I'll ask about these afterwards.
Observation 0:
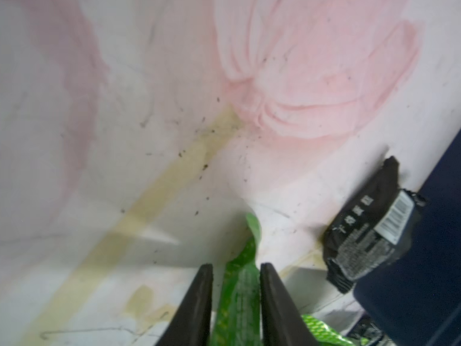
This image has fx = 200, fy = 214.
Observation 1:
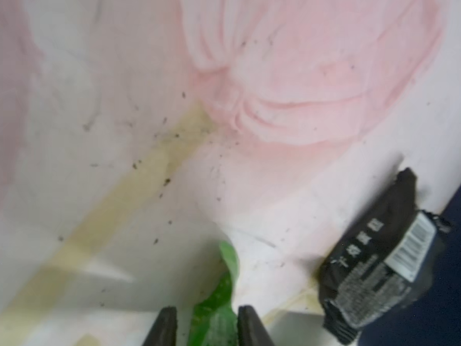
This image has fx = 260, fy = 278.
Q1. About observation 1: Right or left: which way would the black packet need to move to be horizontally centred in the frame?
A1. left

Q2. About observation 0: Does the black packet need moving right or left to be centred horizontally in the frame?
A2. left

